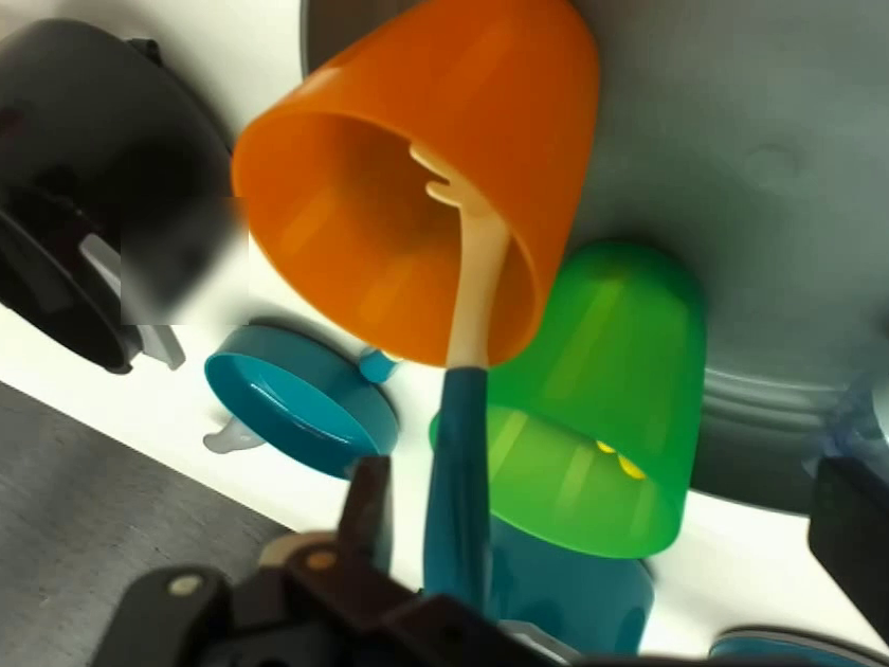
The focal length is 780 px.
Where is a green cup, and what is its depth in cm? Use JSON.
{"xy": [594, 398], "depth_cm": 20.4}
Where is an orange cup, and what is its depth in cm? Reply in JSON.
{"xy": [467, 80], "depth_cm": 16.4}
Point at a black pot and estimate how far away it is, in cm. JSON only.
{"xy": [52, 151], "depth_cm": 24.8}
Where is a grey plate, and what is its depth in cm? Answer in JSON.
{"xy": [856, 151], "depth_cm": 19.4}
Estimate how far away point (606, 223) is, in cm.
24.7
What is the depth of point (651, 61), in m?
0.199
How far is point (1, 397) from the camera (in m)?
1.098
